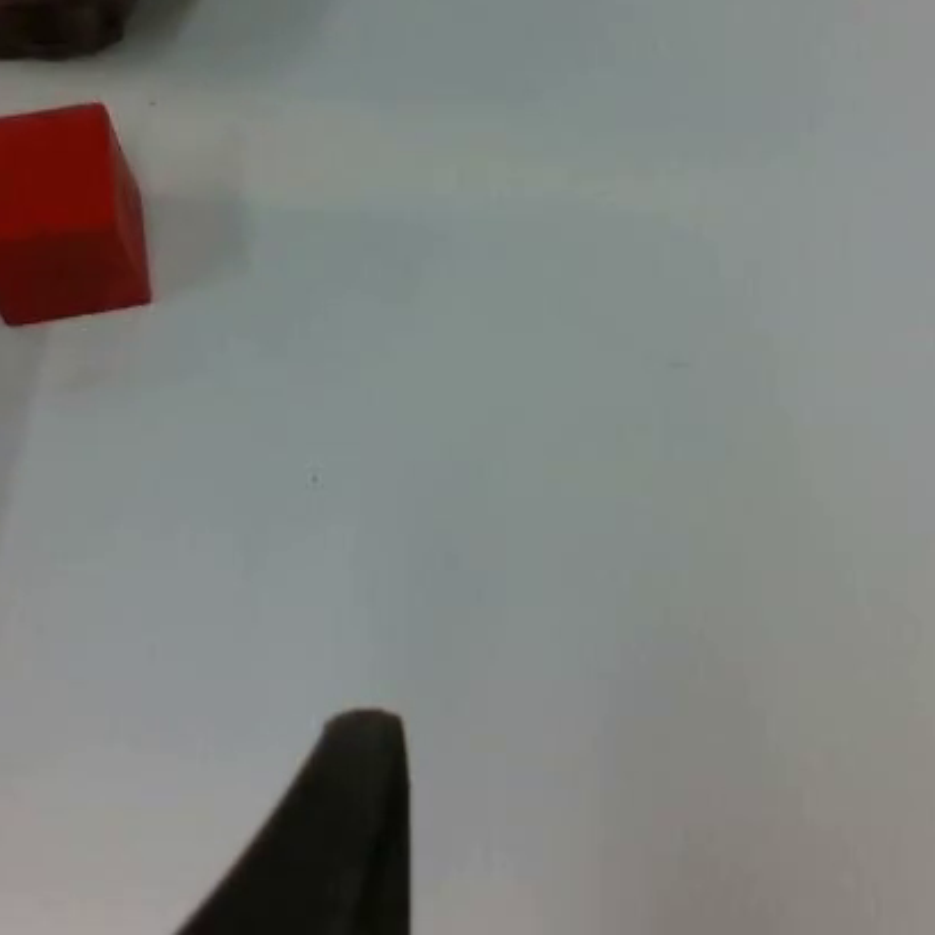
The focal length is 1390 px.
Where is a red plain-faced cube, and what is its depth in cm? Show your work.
Location: (51, 229)
Opposite edges: (33, 112), (65, 315)
Apparent span = √((65 - 33)² + (315 - 112)²) = 206 px
Physical span ≈ 6.5 cm
Depth = focal length × physical span / apparent span = 1390 × 6.5 / 206 = 43.9 cm
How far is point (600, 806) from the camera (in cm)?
38.0
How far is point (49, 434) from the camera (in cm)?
44.3
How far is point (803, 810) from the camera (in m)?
0.378
